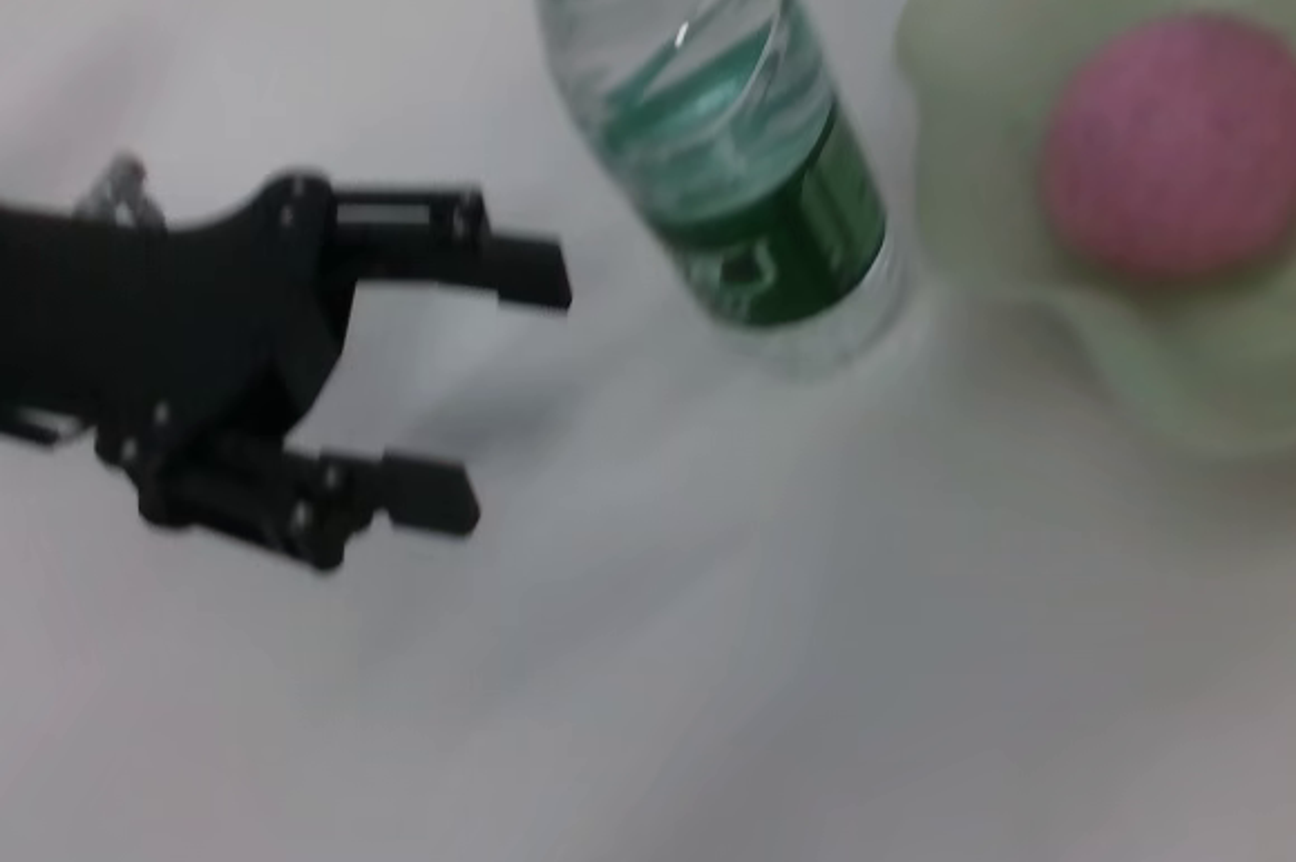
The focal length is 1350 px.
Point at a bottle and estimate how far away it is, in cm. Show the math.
Pixel: (682, 45)
Endpoints: (579, 124), (810, 22)
Size in the image = sqrt((810 - 579)**2 + (124 - 22)**2) = 253 px
True size ~ 5.6 cm
Depth = focal length * true size / size in the image = 1350 * 5.6 / 253 = 29.9 cm
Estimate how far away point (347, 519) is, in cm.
29.5
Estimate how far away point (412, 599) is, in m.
0.390
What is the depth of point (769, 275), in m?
0.332
